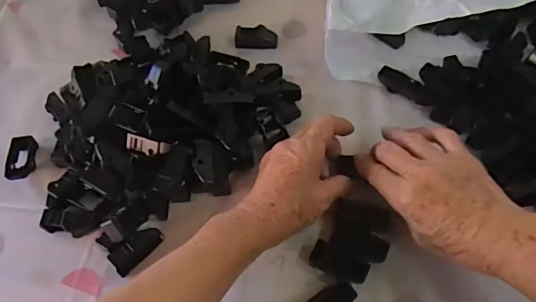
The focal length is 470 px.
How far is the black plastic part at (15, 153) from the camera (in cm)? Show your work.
Opposite edges: (25, 135), (19, 179)
Physical size ≈ 4.5 cm
Size in the image = sqrt((25 - 19)^2 + (179 - 135)^2) = 44 px
Distance = focal length * physical size / size in the image = 470 * 4.5 / 44 = 48.1 cm
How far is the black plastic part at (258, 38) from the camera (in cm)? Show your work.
Opposite edges: (234, 36), (277, 36)
Physical size ≈ 5.2 cm
Size in the image = 277 - 234 = 43 px
Distance = focal length * physical size / size in the image = 470 * 5.2 / 43 = 56.8 cm
